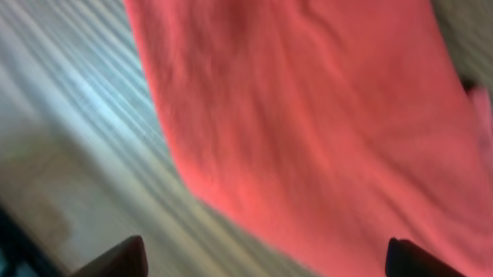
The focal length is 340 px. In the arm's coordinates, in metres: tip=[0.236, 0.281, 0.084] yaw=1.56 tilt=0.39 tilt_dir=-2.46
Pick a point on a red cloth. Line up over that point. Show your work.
Red cloth: pixel (332, 138)
Where the gripper would land: (318, 171)
Gap right in the picture ≈ 0.008 m
Gap up in the picture ≈ 0.019 m
Picture right, in the arm's axes = (cos(yaw), sin(yaw)) = (cos(1.56), sin(1.56)) = (0.011, 1.000)
Picture up, in the arm's axes = (-sin(yaw), cos(yaw)) = (-1.000, 0.011)
Move = gap right * picture right + gap up * picture up = 0.008 * (0.011, 1.000) + 0.019 * (-1.000, 0.011) = (-0.019, 0.008) m
Goal = tip + move = (0.236, 0.281) + (-0.019, 0.008) = (0.217, 0.289) m
Length of the move = sqrt((-0.019)^2 + 0.008^2) = 0.021 m
Lined up already (within 0.02 m)? 0.021 >= 0.02, so no
